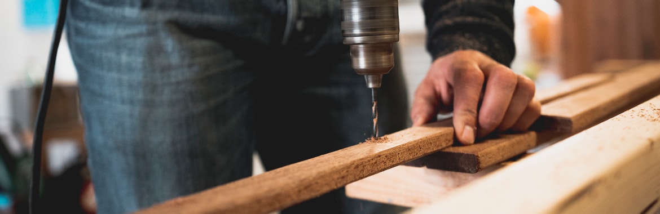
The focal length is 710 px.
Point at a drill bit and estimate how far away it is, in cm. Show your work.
Location: (375, 112)
Endpoints: (374, 88), (375, 138)
Span in pixels = √((375 − 374)² + (138 − 88)²) = 50 px
Physical span ≈ 4.3 cm
Depth = focal length × physical span / span in pixels = 710 × 4.3 / 50 = 61.1 cm
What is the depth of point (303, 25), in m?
0.784
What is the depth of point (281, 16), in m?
0.792
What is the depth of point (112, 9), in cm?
73.6
